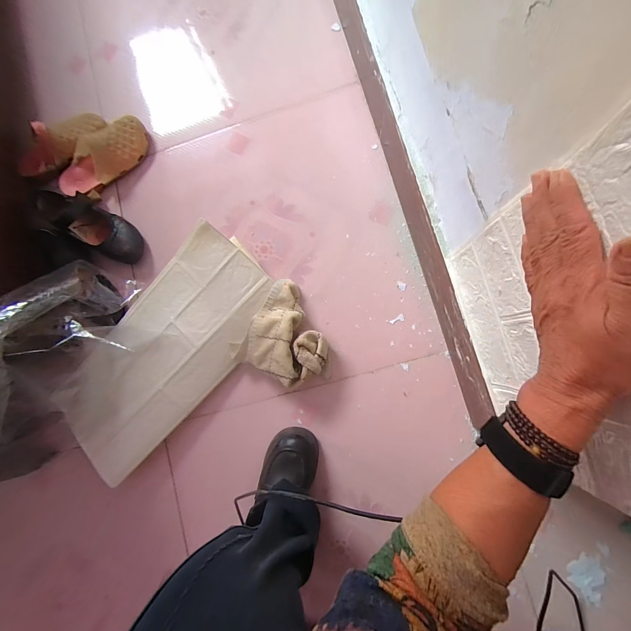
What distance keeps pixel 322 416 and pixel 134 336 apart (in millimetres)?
409

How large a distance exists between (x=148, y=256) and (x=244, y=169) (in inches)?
11.31

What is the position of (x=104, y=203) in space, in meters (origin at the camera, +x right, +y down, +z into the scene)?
(-0.480, -0.255, 0.686)

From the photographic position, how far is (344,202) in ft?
2.070

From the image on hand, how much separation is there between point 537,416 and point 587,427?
0.091 feet

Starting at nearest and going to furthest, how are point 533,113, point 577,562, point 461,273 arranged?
point 533,113 < point 461,273 < point 577,562

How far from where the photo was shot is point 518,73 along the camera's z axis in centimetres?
24.5

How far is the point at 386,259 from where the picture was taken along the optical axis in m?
0.605

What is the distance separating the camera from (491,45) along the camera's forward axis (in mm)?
262

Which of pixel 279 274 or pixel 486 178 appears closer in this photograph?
pixel 486 178

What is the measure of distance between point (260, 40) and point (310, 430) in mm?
878

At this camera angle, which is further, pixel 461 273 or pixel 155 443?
pixel 155 443

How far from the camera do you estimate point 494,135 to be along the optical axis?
0.951ft

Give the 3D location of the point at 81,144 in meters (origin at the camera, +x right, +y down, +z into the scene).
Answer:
(-0.507, -0.371, 0.653)

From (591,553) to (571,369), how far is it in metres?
0.558

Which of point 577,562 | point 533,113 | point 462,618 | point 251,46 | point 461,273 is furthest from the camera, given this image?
point 251,46

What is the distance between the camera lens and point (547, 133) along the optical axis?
9.13 inches

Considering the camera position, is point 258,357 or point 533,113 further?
point 258,357

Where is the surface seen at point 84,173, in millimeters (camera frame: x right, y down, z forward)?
(-534, -328, 697)

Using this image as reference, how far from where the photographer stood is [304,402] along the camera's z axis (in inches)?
23.54

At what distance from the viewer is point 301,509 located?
452 mm

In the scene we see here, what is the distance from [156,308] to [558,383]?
63.0 centimetres

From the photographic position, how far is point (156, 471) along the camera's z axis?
0.588 metres
